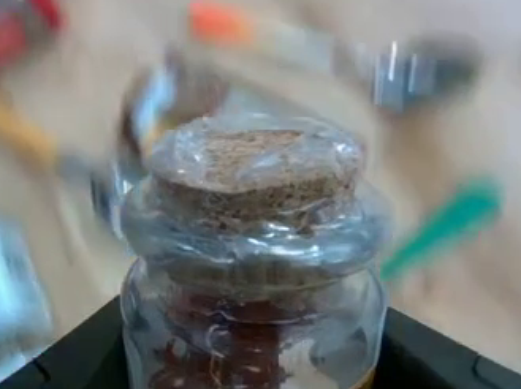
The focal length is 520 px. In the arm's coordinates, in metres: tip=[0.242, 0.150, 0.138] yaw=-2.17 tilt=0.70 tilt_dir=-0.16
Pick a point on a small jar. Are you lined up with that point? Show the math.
Small jar: at (254, 219)
Where the gripper would land, going straight down: (250, 320)
Gap right in the picture ≈ 0.014 m
Gap up in the picture ≈ 0.007 m
Picture right, in the arm's axes = (cos(yaw), sin(yaw)) = (cos(-2.17), sin(-2.17)) = (-0.564, -0.826)
Picture up, in the arm's axes = (-sin(yaw), cos(yaw)) = (0.826, -0.564)
Move = gap right × picture right + gap up × picture up = 0.014 × (-0.564, -0.826) + 0.007 × (0.826, -0.564) = (-0.002, -0.016) m
New position = tip + move = (0.242, 0.150) + (-0.002, -0.016) = (0.240, 0.134) m
Length of the move = √((-0.002)² + (-0.016)²) = 0.016 m
Lined up (within 0.02 m)? 0.016 < 0.02, so yes
